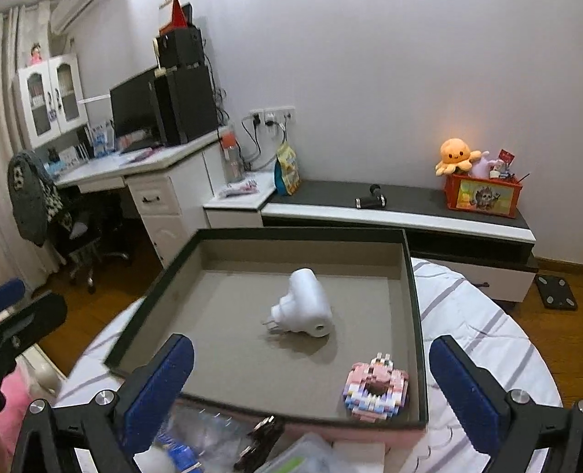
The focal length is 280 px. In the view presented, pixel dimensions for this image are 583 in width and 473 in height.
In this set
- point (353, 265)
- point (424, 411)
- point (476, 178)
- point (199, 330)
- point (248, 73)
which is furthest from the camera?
point (248, 73)

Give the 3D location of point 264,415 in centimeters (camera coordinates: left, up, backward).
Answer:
(2.0, -11.8, -16.1)

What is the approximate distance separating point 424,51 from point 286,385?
4.269 feet

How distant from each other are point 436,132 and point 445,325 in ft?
3.73

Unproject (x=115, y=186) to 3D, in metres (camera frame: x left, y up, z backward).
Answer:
(0.889, 0.265, -1.216)

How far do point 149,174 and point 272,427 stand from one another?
3.916 feet

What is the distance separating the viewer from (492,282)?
0.96 metres

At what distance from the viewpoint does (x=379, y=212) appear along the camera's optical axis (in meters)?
1.09

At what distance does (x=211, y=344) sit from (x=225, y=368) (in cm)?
3.8

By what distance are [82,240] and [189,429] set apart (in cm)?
181.2

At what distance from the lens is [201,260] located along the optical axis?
39.1 cm

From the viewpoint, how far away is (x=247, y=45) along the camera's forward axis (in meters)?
1.16

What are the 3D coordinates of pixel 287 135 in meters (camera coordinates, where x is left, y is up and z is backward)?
(0.023, 0.513, -1.374)

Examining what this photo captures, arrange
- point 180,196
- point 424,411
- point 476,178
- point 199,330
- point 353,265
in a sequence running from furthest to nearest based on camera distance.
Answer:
point 180,196
point 476,178
point 353,265
point 199,330
point 424,411

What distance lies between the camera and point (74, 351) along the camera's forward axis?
1.14m

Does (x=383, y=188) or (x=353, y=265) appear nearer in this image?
(x=353, y=265)

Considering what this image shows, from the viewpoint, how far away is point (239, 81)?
1.29m

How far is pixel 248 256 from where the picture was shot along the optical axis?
0.39m

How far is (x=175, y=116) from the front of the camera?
1.14 m

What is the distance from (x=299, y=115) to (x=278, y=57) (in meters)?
0.32

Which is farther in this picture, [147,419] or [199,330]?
[199,330]

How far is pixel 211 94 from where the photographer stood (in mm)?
1285
